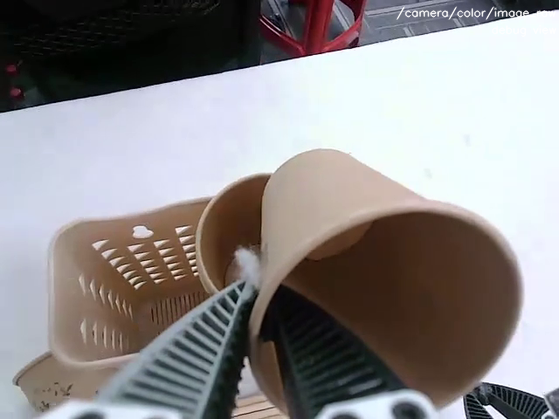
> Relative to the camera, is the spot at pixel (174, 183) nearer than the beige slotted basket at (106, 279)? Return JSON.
{"estimate": false}
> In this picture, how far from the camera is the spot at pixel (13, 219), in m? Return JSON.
{"estimate_m": 0.362}
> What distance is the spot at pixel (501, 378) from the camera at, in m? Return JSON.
{"estimate_m": 0.369}
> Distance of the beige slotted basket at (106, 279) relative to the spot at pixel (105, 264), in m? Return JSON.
{"estimate_m": 0.014}
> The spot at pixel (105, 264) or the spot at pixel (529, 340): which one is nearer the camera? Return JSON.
{"estimate": "spot at pixel (105, 264)"}
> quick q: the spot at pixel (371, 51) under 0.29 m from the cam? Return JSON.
{"estimate": false}
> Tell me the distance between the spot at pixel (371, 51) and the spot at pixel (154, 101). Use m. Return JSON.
{"estimate_m": 0.252}
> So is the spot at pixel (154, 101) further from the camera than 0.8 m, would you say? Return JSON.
{"estimate": false}
